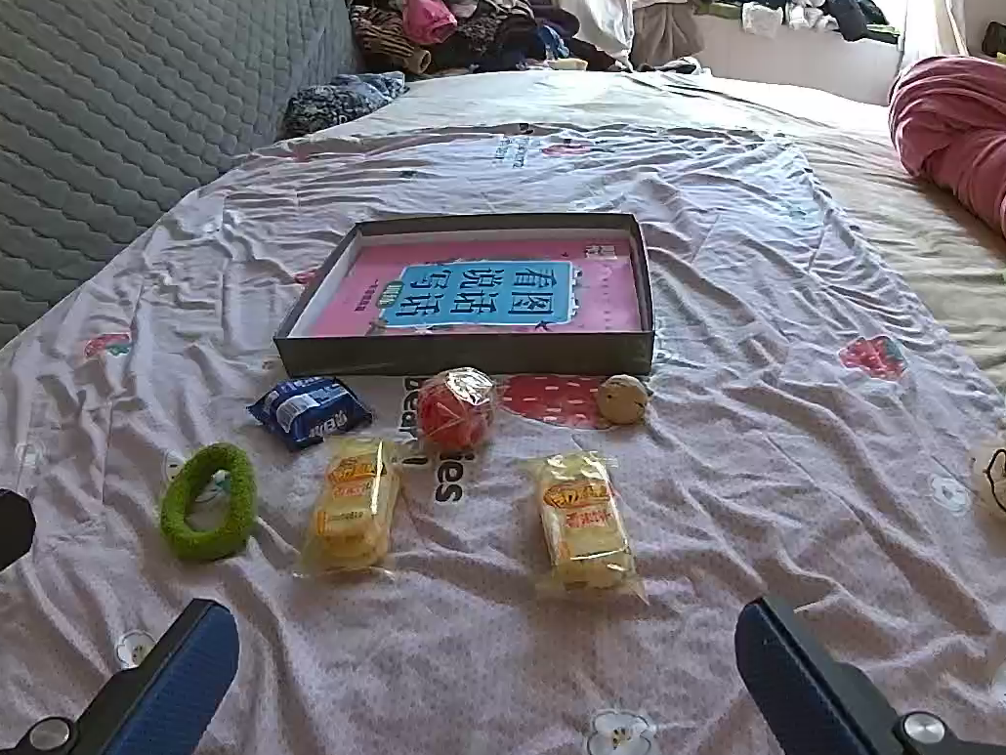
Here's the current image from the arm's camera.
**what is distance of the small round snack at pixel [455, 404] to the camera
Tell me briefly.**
Around 357 millimeters.

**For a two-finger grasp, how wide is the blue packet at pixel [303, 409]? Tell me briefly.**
Best guess: 70 millimeters.

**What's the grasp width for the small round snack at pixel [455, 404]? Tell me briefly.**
Just about 47 millimeters.

